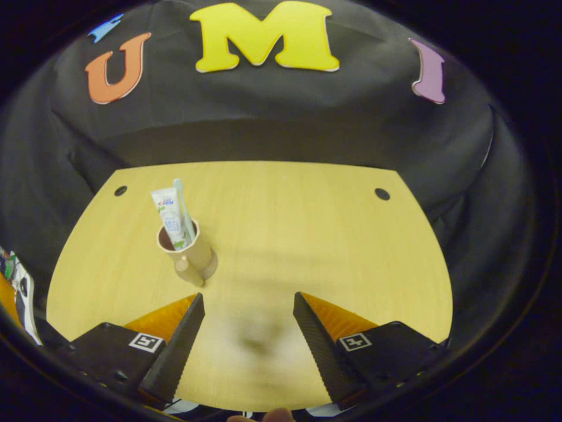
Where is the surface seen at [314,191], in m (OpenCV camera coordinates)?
(0.097, -0.061, 0.528)

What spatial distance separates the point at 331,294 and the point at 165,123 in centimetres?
67.1

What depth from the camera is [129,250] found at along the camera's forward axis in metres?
0.346

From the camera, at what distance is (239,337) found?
265mm

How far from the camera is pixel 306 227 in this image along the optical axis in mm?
447

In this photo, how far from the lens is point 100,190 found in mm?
472

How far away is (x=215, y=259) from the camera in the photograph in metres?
0.365

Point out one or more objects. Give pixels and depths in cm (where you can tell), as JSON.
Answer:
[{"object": "wooden desk", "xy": [314, 234], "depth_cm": 43.6}, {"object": "pale green toothbrush", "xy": [182, 206]}, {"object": "tan cup", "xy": [188, 252], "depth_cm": 26.1}]

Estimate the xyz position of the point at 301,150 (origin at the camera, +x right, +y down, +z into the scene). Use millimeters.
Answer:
(69, -216, 565)

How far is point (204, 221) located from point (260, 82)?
426 mm

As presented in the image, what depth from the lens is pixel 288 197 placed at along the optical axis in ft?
1.662

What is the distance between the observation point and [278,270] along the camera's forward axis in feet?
1.209

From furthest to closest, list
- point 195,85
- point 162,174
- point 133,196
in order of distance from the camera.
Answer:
point 162,174
point 133,196
point 195,85

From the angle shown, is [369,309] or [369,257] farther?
[369,257]

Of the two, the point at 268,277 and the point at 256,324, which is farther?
the point at 268,277

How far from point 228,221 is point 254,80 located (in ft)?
1.356

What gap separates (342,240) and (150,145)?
0.678m

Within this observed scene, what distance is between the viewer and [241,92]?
0.383 metres
